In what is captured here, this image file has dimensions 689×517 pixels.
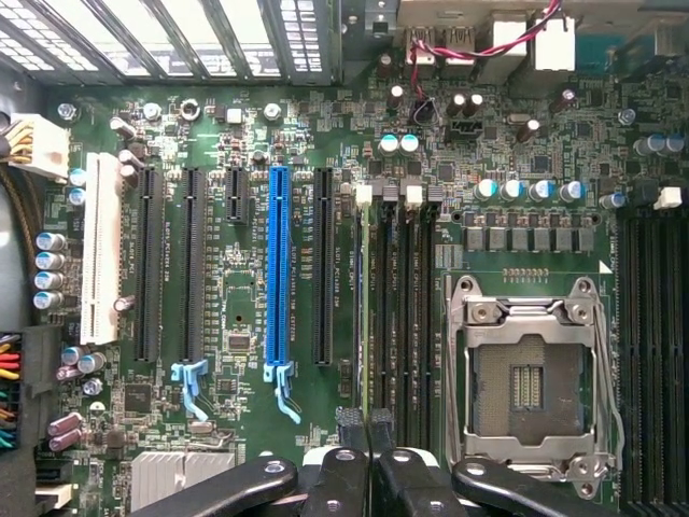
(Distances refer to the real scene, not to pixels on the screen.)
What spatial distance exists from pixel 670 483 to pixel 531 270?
0.12m

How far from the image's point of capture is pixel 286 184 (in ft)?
0.63

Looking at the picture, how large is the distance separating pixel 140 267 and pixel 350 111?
122 mm

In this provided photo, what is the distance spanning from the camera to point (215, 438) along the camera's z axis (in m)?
0.20

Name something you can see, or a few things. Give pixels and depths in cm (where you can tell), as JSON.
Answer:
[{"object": "processor socket", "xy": [533, 382], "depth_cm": 19.5}, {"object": "ram", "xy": [364, 303]}]

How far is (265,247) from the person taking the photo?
0.20 meters

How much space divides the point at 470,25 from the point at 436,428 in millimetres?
182

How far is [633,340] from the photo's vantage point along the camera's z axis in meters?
0.20

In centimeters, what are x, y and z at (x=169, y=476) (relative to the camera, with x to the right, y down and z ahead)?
(-7.8, 9.5, 18.7)

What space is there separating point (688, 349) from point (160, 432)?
25.1 centimetres

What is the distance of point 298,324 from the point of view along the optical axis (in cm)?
19.9

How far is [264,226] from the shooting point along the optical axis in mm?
202

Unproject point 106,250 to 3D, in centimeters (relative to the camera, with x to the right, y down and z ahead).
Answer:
(-10.9, -0.6, 19.2)

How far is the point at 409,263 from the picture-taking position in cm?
19.8

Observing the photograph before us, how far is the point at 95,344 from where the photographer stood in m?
0.20
